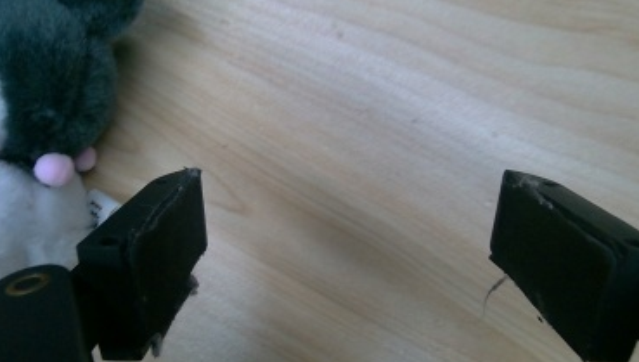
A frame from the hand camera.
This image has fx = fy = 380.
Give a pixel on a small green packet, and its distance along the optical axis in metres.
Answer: I can't see the small green packet here.
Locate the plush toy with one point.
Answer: column 21, row 80
